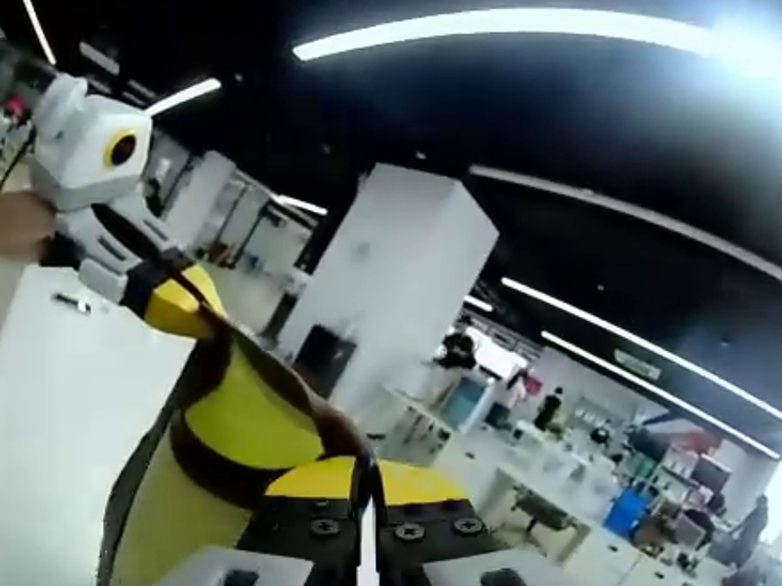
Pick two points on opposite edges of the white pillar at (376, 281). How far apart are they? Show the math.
Real size ≈ 139.2 cm
Edges: (324, 253), (449, 322)
Size in the image = √((449 - 324)² + (322 - 253)²) = 143 px
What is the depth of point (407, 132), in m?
3.136
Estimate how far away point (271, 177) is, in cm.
568.4
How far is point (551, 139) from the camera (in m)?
2.200
